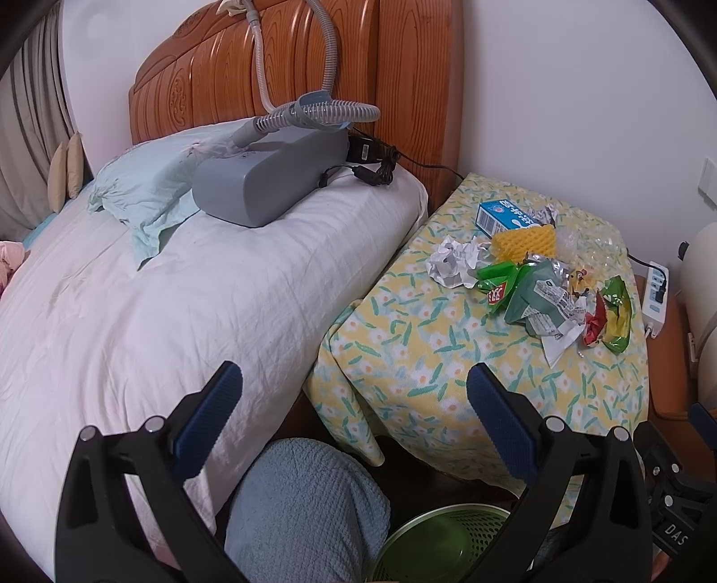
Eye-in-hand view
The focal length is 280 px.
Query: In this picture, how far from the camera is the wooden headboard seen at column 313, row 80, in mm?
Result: 429 millimetres
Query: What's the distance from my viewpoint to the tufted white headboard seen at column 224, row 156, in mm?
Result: This photo doesn't show any tufted white headboard.
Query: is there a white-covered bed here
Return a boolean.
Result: true
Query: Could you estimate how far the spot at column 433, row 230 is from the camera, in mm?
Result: 388 millimetres
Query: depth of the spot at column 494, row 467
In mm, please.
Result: 246 millimetres
